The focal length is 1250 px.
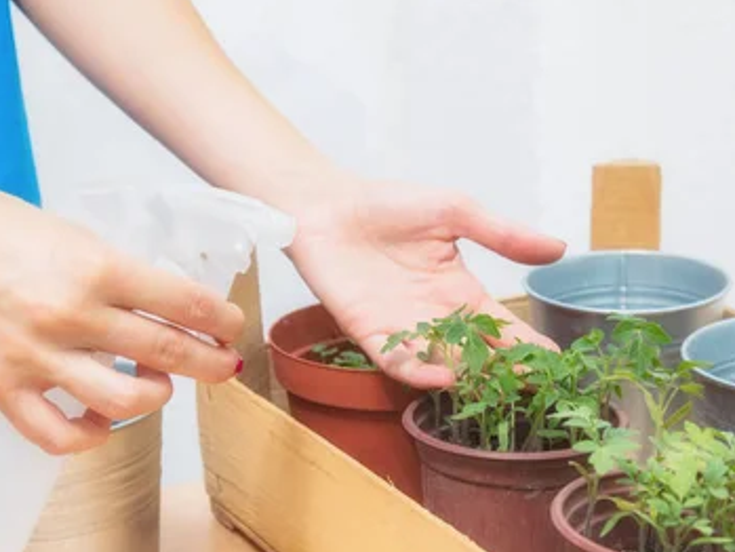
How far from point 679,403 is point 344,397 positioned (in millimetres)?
258

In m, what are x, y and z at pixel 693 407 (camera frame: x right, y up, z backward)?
(0.22, -0.09, -0.83)

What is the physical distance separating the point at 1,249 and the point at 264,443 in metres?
0.27

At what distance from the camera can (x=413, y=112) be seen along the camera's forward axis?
6.06ft

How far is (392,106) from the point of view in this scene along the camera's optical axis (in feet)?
6.05

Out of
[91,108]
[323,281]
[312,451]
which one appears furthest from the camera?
[91,108]

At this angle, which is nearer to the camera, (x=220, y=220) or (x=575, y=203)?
(x=220, y=220)

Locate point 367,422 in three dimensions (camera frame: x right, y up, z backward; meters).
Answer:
(0.00, -0.11, -0.92)

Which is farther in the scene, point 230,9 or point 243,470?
point 230,9

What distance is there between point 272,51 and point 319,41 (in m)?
0.07

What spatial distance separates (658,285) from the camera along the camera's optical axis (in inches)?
40.5

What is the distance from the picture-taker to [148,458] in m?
0.84

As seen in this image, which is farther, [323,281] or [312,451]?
[323,281]

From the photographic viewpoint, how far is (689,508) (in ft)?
2.20

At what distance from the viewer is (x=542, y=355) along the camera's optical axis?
80cm

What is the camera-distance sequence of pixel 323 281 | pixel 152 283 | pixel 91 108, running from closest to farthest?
pixel 152 283
pixel 323 281
pixel 91 108

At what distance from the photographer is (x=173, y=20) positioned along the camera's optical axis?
1.06 meters

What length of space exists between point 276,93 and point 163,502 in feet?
2.77

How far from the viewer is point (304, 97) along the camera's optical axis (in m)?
1.78

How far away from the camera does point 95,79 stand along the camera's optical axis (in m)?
1.09

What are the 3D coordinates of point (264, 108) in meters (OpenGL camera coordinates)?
(-0.08, 0.14, -1.05)

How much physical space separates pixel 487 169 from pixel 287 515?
43.9 inches

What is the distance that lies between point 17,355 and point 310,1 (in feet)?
3.68
